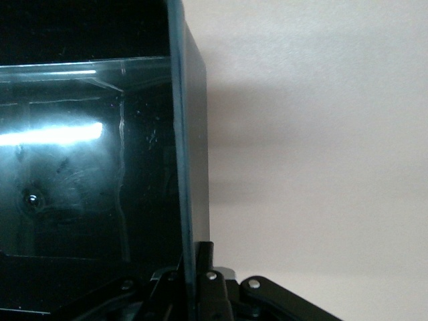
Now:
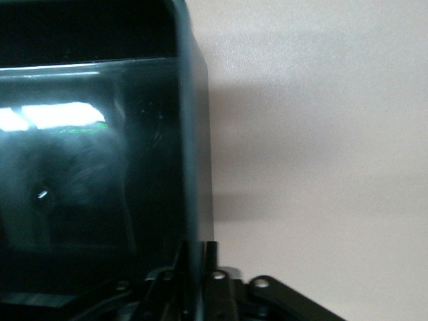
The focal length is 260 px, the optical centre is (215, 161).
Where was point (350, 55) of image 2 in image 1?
[393, 55]
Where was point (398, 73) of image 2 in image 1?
out of view
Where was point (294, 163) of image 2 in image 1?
[339, 148]
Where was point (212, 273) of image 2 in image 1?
on the gripper
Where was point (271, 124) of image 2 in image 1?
[321, 114]
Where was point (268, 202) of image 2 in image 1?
[314, 182]
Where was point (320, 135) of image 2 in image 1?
[363, 124]
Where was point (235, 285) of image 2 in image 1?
on the gripper
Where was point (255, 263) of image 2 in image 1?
[300, 236]
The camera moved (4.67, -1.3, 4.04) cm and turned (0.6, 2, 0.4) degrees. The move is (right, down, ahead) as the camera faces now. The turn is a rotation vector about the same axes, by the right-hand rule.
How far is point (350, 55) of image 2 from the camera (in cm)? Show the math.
In image 1: (393, 55)
Lens distortion: small
Without the rotation = (393, 55) rotated by (-0.6, -2, -0.4) degrees = (379, 59)
Parallax in x = 379 − 350 = 29 px
Pixels from centre = 379 − 215 = 164 px
Depth = (focal length × move right − pixels from centre × move ahead) ÷ parallax = (260 × 4.67 − 164 × 4.04) ÷ 29 = (1214.2 − 662.56) ÷ 29 = 551.64 ÷ 29 = 19.0 cm
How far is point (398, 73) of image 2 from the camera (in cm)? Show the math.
In image 1: out of view, so can't triangulate
Estimated depth ≈ 19.4 cm
